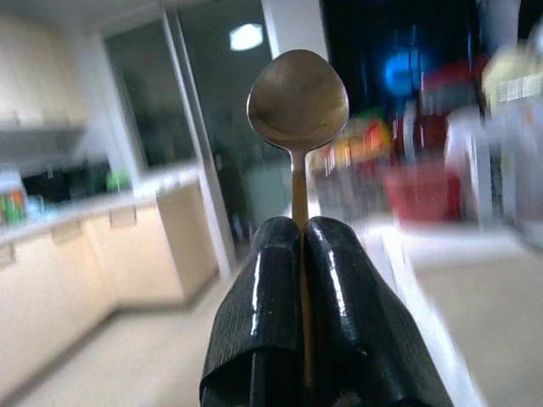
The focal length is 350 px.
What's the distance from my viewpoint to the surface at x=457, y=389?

About 8 in.

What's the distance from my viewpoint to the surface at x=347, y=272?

About 3 in.

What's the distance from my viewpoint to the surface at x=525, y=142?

About 16 in.

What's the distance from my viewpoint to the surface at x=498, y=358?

About 9 in.

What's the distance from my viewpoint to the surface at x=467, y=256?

About 15 in.

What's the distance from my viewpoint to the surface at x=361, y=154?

About 23 in.

